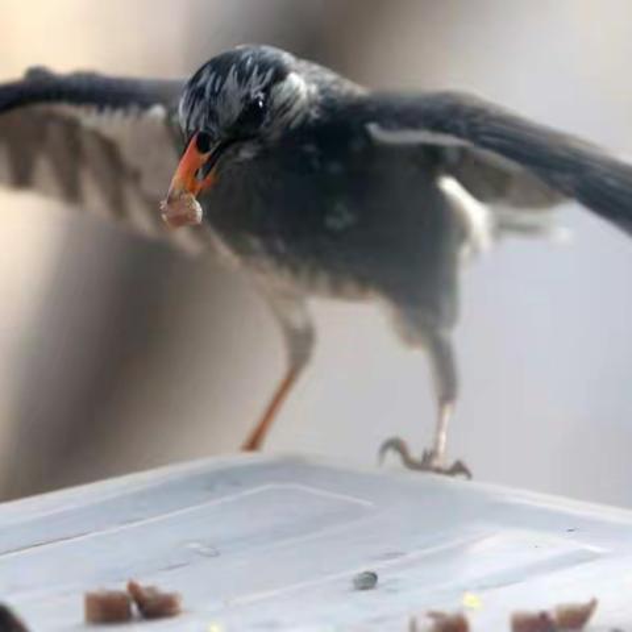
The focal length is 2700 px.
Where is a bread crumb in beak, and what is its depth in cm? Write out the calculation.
Location: (182, 211)
Edge pixels: (161, 210), (202, 211)
Apparent span = √((202 - 161)² + (211 - 210)²) = 41 px
Physical span ≈ 1.1 cm
Distance = focal length · physical span / apparent span = 2700 · 1.1 / 41 = 72.4 cm
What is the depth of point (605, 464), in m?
1.079
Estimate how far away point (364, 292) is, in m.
0.905
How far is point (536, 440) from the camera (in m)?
1.085
